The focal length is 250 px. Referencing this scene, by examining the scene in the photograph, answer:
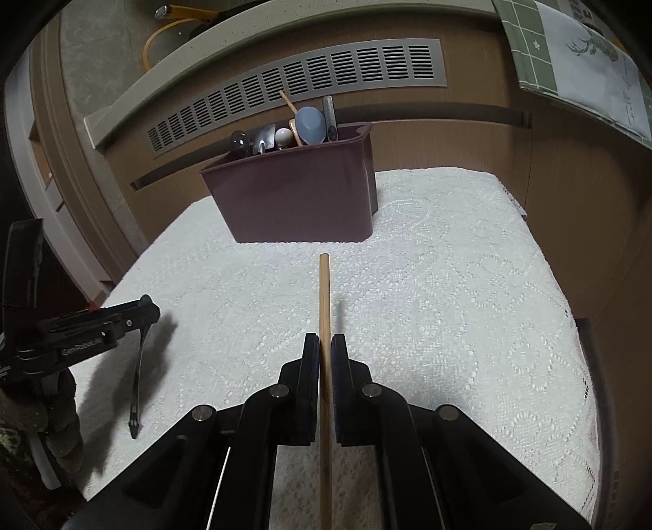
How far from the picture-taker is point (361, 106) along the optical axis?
309 mm

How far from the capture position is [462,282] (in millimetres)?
183

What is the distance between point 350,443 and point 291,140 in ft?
0.910

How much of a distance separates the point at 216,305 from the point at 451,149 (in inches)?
15.27

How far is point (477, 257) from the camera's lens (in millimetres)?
196

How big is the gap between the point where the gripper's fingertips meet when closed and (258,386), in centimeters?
6.8

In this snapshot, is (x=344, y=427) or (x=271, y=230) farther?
(x=271, y=230)

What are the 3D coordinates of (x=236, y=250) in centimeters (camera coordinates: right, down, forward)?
(-10.8, -3.1, 29.2)

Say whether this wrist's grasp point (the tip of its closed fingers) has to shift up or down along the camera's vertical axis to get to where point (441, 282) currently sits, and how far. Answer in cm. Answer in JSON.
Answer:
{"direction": "up", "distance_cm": 3.2}

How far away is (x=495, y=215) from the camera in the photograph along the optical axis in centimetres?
23.2

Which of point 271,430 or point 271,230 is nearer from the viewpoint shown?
point 271,430

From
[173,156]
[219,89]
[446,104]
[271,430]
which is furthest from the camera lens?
[173,156]

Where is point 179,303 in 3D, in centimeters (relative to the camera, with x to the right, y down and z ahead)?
(-16.1, 3.1, 24.3)

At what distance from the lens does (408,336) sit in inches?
6.37

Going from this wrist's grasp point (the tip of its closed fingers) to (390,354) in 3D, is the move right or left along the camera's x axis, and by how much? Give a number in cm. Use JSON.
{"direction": "right", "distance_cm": 4.2}

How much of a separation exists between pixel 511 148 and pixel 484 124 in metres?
0.062

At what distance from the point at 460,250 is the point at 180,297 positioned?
0.297 metres

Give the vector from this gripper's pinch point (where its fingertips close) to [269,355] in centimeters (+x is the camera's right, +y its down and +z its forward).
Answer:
(-4.2, 2.2, 4.6)

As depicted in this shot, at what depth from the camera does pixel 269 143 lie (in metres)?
0.270

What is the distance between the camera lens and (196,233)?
362 mm

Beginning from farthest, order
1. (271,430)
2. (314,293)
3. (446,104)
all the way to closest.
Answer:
1. (446,104)
2. (314,293)
3. (271,430)

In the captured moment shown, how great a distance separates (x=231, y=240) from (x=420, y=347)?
0.265 meters

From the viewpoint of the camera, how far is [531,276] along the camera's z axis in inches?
6.47

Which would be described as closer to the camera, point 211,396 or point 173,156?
point 211,396

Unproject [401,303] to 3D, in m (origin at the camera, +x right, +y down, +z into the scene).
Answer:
(0.058, 0.020, 0.184)

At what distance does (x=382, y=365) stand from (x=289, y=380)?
81mm

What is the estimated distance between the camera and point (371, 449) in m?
0.114
